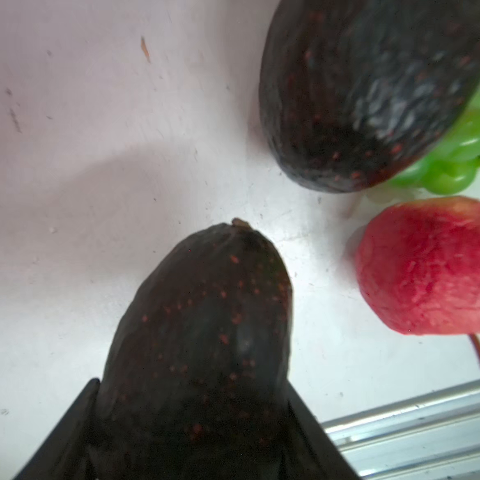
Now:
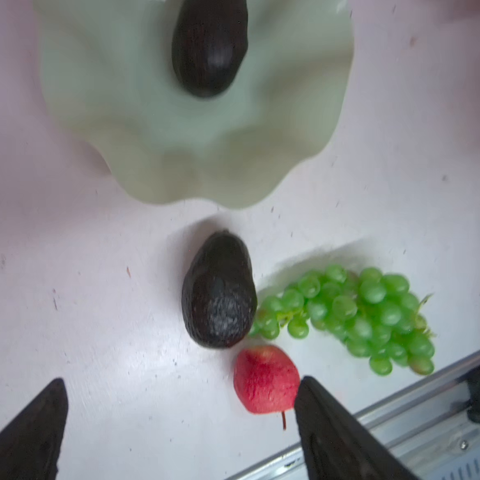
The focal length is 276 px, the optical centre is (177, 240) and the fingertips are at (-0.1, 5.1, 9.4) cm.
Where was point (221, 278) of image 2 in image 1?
out of view
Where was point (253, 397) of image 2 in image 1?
[426, 298]
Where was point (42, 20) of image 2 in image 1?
out of view
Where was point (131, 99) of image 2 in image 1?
out of view
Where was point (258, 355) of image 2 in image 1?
[444, 210]
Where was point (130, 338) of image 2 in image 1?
[155, 188]
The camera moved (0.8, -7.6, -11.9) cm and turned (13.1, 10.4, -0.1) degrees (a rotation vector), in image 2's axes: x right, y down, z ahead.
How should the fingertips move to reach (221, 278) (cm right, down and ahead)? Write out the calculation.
In image 1: out of view, so can't triangulate
Depth: about 20.5 cm
Right of the camera: about 3.2 cm
Down from the camera: about 2.6 cm
From the fingertips = (right, down, depth) - fingertips = (3.2, 2.6, 20.5) - (-0.1, 5.1, 9.4) = (3.3, -2.5, 11.1) cm
Between the fingers? no
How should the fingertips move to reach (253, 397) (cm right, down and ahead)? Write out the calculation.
In image 1: (426, 298)
Lens distortion: small
Corrected for the turn = (426, 298) rotated by (-13.1, -10.4, 0.1) degrees = (360, 356)
Shift in x = 360 - 253 = 107 px
Pixels from centre = 360 - 177 = 183 px
Depth = (focal length * move right - pixels from centre * move ahead) / shift = (276 * 0.8 - 183 * (-11.9)) / 107 = (220.8 - (-2177.7)) / 107 = 2398.5 / 107 = 22.4 cm
Right of the camera: about 6.1 cm
Down from the camera: about 12.0 cm
From the fingertips = (right, down, depth) - fingertips = (6.1, 12.0, 22.4) - (-0.1, 5.1, 9.4) = (6.2, 6.9, 13.0) cm
Between the fingers? no
